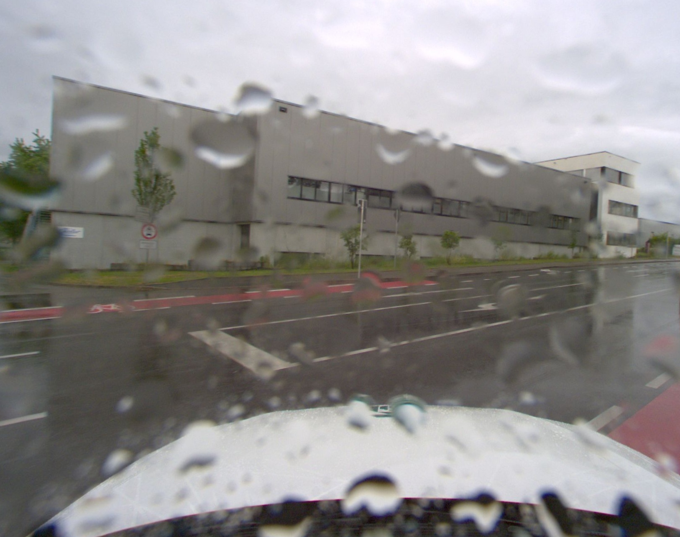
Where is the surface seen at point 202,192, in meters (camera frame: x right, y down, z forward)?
(-9.03, -5.09, 28.17)

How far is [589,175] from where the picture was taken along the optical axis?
45574 mm

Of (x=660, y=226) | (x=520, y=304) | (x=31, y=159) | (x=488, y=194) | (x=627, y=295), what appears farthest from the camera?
(x=660, y=226)

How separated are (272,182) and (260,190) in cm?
91

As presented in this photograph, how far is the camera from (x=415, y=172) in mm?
30121

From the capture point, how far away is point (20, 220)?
101ft

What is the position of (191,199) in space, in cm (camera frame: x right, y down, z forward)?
(-964, -455, 2790)

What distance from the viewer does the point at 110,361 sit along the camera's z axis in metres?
25.9

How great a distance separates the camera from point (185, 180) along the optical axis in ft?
90.7

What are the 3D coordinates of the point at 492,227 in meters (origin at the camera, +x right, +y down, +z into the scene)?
(13.64, -3.60, 34.57)

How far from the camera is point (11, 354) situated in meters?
6.21

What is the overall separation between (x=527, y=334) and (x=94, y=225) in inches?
1025

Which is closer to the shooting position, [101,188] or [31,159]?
[101,188]

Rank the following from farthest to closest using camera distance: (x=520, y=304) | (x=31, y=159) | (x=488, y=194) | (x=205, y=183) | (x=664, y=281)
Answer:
(x=31, y=159) → (x=488, y=194) → (x=205, y=183) → (x=664, y=281) → (x=520, y=304)

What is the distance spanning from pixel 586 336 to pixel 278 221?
20.8m

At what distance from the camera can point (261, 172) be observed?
24.8 meters

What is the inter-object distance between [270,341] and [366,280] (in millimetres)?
9986

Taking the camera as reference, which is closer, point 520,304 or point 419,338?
point 419,338

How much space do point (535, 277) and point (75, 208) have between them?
2573cm

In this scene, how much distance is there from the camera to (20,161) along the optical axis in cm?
5562

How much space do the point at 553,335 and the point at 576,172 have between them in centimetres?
4918

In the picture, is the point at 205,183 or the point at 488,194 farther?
the point at 488,194

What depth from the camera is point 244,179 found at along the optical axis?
26587 millimetres
